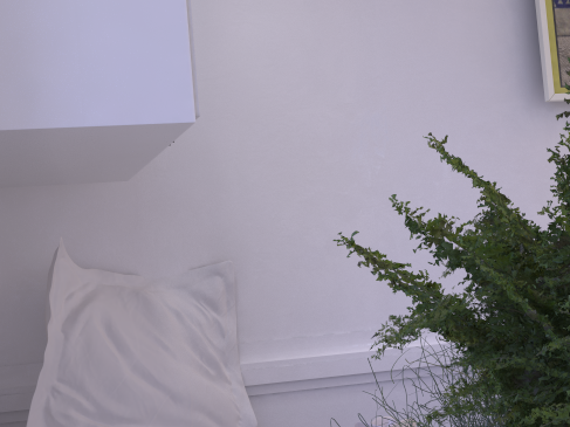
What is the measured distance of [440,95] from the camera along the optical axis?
9.18ft

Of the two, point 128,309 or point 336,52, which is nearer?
point 128,309

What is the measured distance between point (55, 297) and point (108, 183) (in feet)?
1.17

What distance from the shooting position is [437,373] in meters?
2.72

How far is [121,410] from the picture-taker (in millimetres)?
2243

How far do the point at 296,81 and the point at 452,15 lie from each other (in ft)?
1.59

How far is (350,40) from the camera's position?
2738 millimetres

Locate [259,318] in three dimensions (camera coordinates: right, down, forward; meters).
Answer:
(-0.07, 0.26, 2.61)

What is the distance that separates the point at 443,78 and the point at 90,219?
101 centimetres

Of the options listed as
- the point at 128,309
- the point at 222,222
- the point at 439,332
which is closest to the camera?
the point at 439,332

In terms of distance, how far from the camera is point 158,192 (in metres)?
2.56

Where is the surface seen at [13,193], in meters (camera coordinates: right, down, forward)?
(-0.65, -0.05, 2.47)

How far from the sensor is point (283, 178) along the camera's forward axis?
2.66m

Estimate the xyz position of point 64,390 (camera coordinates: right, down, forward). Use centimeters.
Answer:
(-47, 38, 223)

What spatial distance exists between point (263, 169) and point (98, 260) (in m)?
0.48

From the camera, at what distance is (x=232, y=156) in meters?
2.62

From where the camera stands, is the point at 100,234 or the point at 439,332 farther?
the point at 100,234

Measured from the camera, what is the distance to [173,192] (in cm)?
257

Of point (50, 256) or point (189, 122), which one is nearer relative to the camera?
point (189, 122)

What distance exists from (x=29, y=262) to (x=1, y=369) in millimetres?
258

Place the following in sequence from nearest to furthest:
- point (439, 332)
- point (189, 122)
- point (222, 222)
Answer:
point (439, 332)
point (189, 122)
point (222, 222)

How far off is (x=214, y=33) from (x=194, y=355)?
0.82 m

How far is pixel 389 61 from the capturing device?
276 cm
